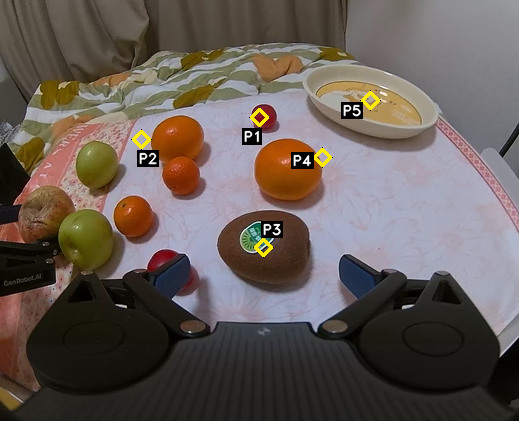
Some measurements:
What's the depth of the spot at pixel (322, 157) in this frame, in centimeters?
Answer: 24.9 cm.
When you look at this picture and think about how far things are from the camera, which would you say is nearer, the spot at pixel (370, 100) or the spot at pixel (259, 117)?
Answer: The spot at pixel (259, 117).
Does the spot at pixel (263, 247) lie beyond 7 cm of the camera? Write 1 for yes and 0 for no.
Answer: 1
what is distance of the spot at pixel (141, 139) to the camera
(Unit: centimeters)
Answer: 29.8 cm.
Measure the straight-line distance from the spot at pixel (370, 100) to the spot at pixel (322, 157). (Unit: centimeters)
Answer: 16.3 cm.
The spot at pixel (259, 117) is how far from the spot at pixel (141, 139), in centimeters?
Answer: 16.6 cm.
